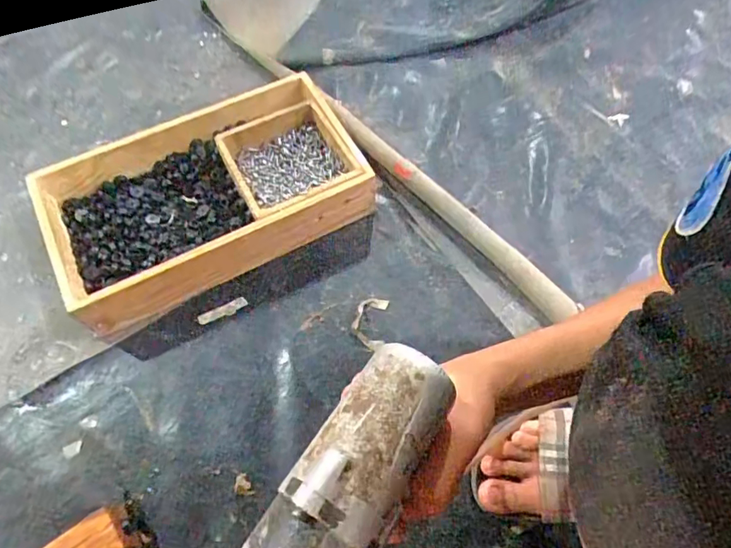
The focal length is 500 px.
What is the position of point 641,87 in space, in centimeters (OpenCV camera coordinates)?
(43.4, -29.4, 78.9)

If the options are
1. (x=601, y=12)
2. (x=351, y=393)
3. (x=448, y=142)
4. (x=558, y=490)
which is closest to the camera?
(x=351, y=393)

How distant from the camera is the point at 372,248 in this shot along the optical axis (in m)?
0.642

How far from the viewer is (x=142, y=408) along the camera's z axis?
554mm

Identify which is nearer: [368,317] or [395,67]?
[368,317]

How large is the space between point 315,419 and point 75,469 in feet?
0.825

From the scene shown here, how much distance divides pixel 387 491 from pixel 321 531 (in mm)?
32

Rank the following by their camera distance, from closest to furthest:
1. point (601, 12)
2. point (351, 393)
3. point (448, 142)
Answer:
1. point (351, 393)
2. point (448, 142)
3. point (601, 12)

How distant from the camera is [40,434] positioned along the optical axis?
534 mm

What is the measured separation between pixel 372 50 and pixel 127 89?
14.46 inches

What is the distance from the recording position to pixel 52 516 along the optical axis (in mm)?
503

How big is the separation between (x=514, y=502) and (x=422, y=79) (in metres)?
0.589

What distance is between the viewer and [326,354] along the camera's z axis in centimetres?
58.1

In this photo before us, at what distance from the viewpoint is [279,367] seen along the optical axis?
1.891 feet

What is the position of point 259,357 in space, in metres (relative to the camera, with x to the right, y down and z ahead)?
(-0.123, 0.096, 0.581)

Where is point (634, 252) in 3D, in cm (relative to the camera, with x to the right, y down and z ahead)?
(34.6, -2.8, 64.5)

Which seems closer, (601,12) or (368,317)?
(368,317)

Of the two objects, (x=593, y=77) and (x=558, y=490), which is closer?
(x=558, y=490)

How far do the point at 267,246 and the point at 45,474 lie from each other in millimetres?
336

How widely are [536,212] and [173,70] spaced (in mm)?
556

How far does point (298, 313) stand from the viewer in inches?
23.74

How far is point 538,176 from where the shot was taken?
0.705 metres

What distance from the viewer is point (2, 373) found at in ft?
1.847
